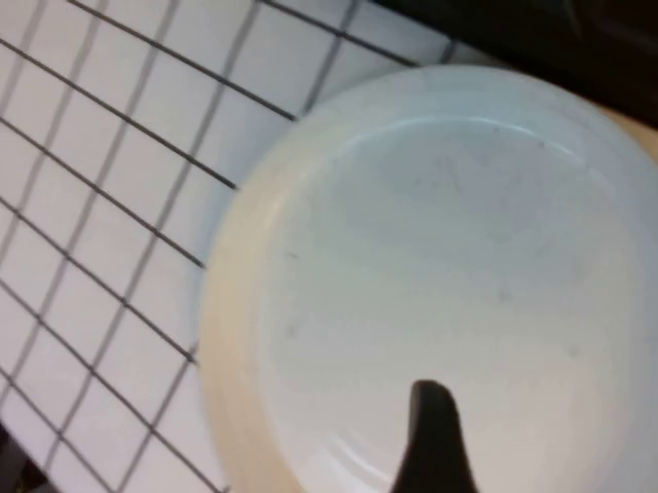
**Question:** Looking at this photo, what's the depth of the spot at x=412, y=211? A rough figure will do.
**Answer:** 25 centimeters

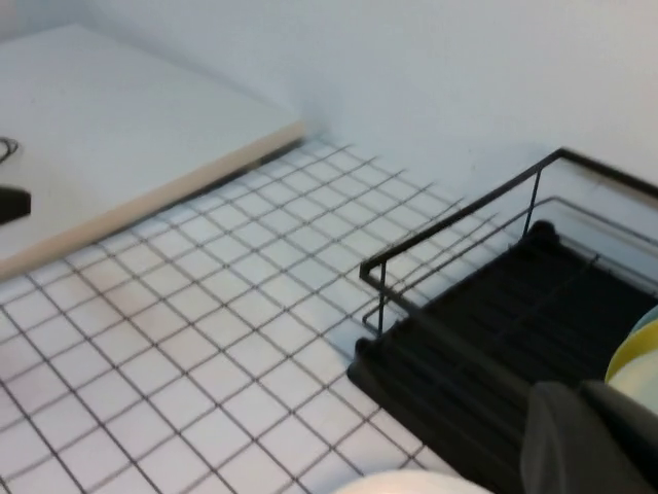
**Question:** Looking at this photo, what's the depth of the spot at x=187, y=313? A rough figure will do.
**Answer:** 57 centimeters

